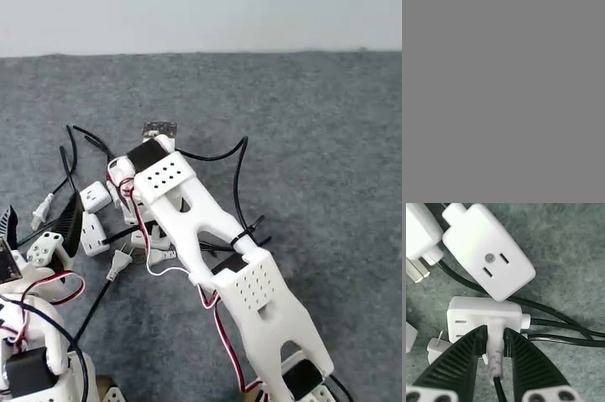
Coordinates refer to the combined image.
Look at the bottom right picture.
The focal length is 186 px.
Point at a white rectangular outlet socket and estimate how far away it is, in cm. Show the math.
Position in the image: (476, 244)
Edge pixels: (461, 265), (506, 229)
Size in pixels = sqrt((506 - 461)^2 + (265 - 229)^2) = 58 px
True size: about 3.5 cm
Distance from the camera = focal length * true size / size in pixels = 186 * 3.5 / 58 = 11.2 cm
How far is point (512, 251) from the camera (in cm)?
11.4
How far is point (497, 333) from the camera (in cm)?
13.2
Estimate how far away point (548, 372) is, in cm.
9.0
